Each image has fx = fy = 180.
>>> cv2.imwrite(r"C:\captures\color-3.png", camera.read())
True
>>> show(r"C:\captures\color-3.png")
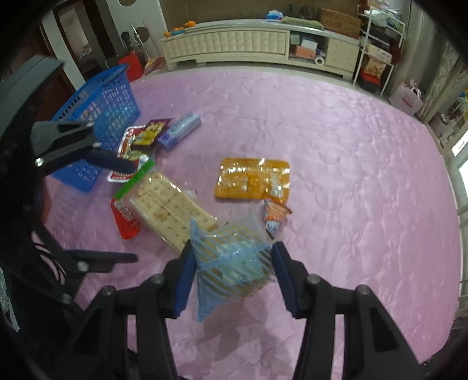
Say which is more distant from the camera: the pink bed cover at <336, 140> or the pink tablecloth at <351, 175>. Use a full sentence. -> Looking at the pink bed cover at <336, 140> and the pink tablecloth at <351, 175>, the one further back is the pink bed cover.
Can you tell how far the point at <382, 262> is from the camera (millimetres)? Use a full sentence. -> Judging by eye, the point at <382, 262> is 137 millimetres from the camera.
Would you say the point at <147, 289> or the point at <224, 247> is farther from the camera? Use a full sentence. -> Between the point at <147, 289> and the point at <224, 247>, the greater distance from the camera belongs to the point at <224, 247>.
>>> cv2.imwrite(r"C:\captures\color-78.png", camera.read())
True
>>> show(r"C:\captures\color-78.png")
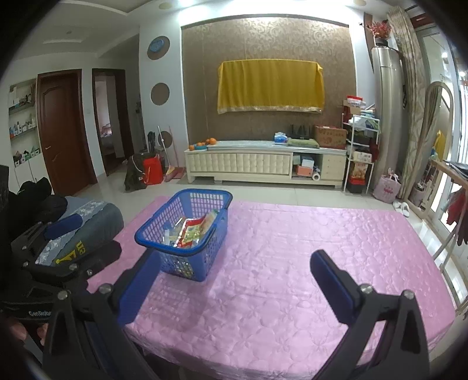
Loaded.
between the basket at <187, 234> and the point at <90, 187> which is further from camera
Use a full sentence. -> Of the two, the basket at <187, 234> and the point at <90, 187>, the farther is the point at <90, 187>.
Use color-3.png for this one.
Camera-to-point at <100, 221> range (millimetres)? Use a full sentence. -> The z-distance from the camera to the point at <100, 221> is 194 millimetres.
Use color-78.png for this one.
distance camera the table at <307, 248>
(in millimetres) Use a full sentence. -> The distance between the lens and the table at <307, 248> is 443 millimetres.
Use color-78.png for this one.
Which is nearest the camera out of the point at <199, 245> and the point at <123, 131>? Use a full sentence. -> Between the point at <199, 245> and the point at <123, 131>, the one that comes first in depth is the point at <199, 245>.
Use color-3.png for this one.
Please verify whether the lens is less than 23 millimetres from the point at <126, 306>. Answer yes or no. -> no
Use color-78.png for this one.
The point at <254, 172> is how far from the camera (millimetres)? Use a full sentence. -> The point at <254, 172> has a depth from the camera of 1779 millimetres.
